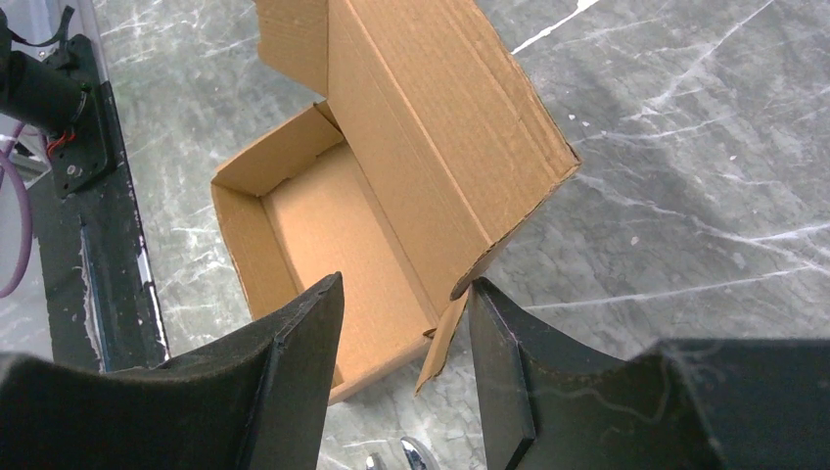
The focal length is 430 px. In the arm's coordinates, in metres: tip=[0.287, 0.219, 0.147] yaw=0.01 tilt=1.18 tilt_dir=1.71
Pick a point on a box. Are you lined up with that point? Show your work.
Box: pixel (411, 117)
Going straight down, the gripper lands at: (480, 319)
Gap right in the picture ≈ -0.003 m
Gap up in the picture ≈ 0.073 m
Picture right, in the arm's axes = (cos(yaw), sin(yaw)) = (cos(0.01), sin(0.01)) = (1.000, 0.010)
Picture up, in the arm's axes = (-sin(yaw), cos(yaw)) = (-0.010, 1.000)
Move = gap right * picture right + gap up * picture up = -0.003 * (1.000, 0.010) + 0.073 * (-0.010, 1.000) = (-0.004, 0.073) m
Target = tip + move = (0.287, 0.219) + (-0.004, 0.073) = (0.283, 0.292) m
Length of the move = sqrt((-0.004)^2 + 0.073^2) = 0.073 m
Lined up (within 0.02 m)? 0.073 >= 0.02, so no
